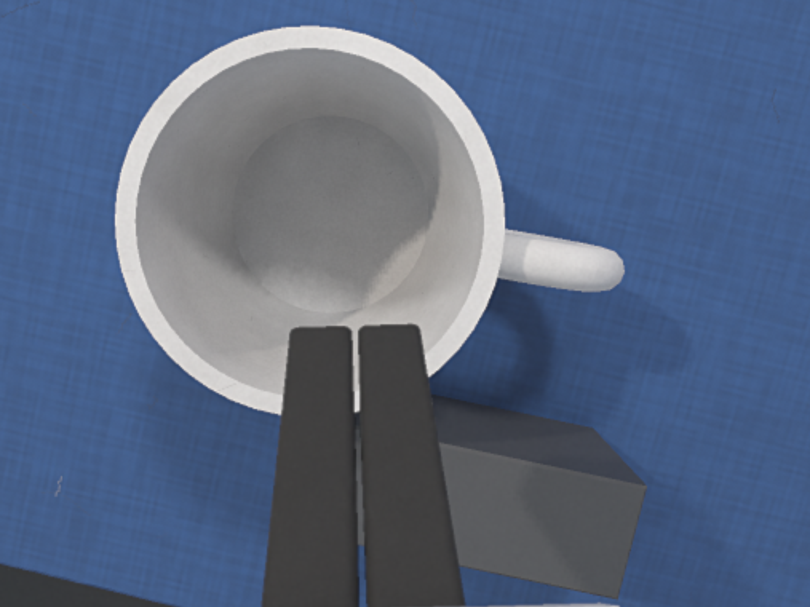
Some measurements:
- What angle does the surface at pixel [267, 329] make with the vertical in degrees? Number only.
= 5
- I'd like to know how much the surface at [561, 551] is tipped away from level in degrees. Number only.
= 0
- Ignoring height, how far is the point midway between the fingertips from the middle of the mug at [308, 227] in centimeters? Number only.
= 2.2
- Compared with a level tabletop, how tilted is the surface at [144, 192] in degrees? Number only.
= 88
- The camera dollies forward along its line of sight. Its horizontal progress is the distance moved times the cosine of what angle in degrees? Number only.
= 81
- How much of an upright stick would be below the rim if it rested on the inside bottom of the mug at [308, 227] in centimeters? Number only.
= 7.2
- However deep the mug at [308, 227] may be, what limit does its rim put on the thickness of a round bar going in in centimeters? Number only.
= 7.0
